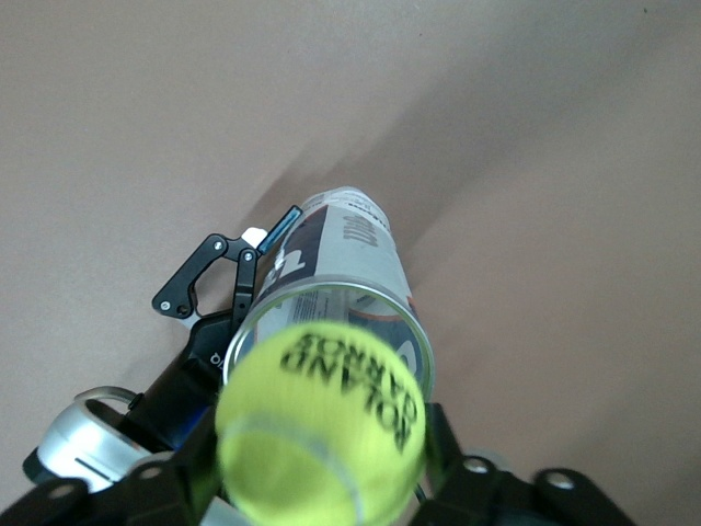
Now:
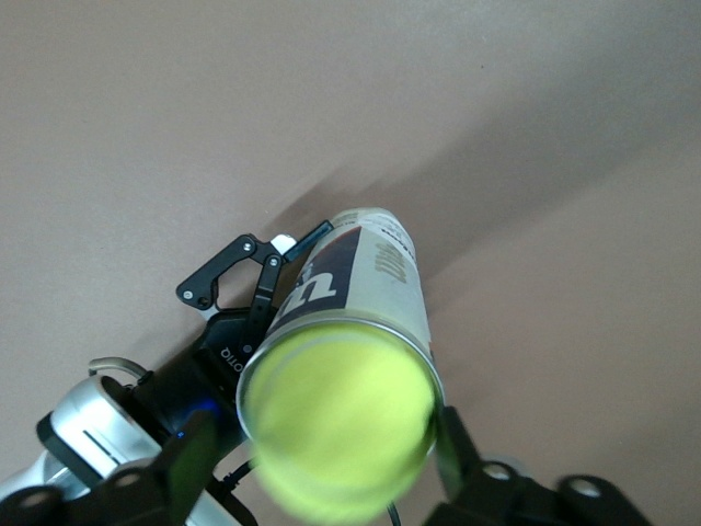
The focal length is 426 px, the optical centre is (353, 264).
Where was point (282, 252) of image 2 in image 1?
[254, 245]
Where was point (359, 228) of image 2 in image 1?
[326, 206]
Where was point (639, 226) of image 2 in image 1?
[601, 164]
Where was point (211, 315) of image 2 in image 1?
[194, 322]
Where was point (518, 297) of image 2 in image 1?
[499, 256]
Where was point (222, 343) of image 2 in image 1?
[211, 349]
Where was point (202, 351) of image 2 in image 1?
[190, 361]
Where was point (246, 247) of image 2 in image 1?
[217, 245]
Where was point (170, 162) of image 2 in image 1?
[127, 181]
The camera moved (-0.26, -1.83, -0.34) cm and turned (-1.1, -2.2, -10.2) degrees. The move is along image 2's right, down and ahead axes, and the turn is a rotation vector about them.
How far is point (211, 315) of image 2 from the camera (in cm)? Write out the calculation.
Same point in image 1: (194, 322)
Lens distortion: small
Without the rotation = (194, 322) rotated by (1.1, 2.2, 10.2) degrees = (206, 286)
Parallax in y = 286 - 315 = -29 px
Pixels from centre = 286 - 264 = 22 px
Depth = (focal length * move down - pixels from centre * move ahead) / parallax = (426 * (-1.83) - 22 * (-0.34)) / (-29) = (-779.58 - (-7.48)) / (-29) = -772.1 / (-29) = 26.6 cm
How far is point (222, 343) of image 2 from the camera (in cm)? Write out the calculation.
Same point in image 1: (211, 349)
Lens distortion: small
Without the rotation = (211, 349) rotated by (1.1, 2.2, 10.2) degrees = (217, 315)
Parallax in y = 315 - 343 = -28 px
Pixels from centre = 315 - 264 = 51 px
Depth = (focal length * move down - pixels from centre * move ahead) / parallax = (426 * (-1.83) - 51 * (-0.34)) / (-28) = (-779.58 - (-17.34)) / (-28) = -762.24 / (-28) = 27.2 cm
